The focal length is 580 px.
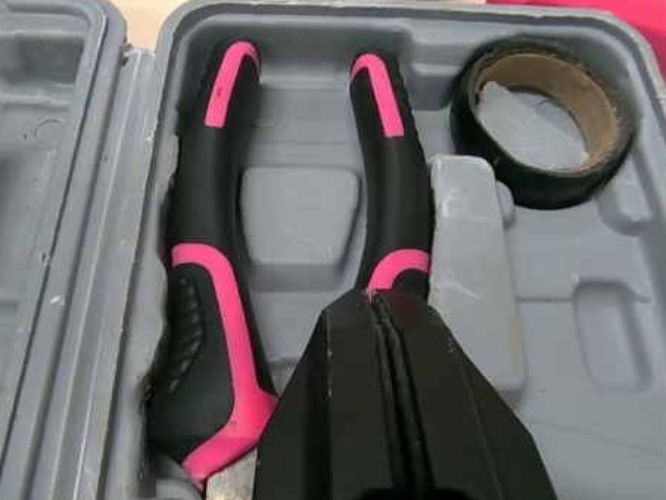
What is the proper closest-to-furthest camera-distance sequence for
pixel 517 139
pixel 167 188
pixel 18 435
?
pixel 18 435, pixel 167 188, pixel 517 139

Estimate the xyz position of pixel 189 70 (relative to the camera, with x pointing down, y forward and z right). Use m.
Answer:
(-0.041, 0.133, -0.033)

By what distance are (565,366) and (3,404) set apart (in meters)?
0.100

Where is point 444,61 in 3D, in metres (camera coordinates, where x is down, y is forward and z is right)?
(-0.046, 0.141, 0.027)

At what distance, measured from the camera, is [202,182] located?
0.112 meters

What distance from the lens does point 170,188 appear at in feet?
0.374

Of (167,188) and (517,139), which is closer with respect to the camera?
(167,188)

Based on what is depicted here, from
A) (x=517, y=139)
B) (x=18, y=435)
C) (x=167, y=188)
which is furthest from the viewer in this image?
(x=517, y=139)

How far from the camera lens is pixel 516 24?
142 millimetres

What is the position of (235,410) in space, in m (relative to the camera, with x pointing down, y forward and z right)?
(0.025, 0.090, -0.016)

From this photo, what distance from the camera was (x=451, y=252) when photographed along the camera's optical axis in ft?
0.370

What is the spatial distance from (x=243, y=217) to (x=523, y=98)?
76 mm

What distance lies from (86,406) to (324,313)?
0.143ft

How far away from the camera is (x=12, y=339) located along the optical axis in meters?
0.096

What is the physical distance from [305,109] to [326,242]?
38 mm

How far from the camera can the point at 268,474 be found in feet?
0.206

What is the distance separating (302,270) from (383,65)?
54mm

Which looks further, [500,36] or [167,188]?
[500,36]

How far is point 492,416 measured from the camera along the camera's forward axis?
0.065 meters

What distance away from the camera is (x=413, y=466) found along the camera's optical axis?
0.059 m

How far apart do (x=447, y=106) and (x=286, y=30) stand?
0.044 metres

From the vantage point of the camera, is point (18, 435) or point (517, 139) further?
point (517, 139)

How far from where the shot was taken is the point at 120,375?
0.318 feet
